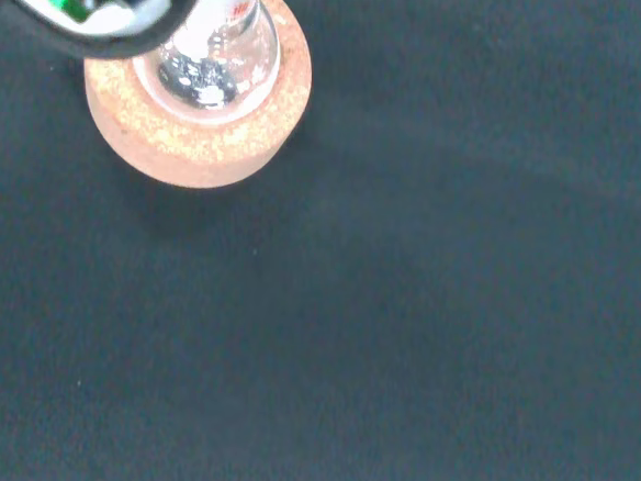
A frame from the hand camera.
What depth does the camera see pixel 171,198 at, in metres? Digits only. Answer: 0.248
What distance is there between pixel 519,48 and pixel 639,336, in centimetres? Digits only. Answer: 14.2
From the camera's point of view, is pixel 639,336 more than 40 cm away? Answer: no
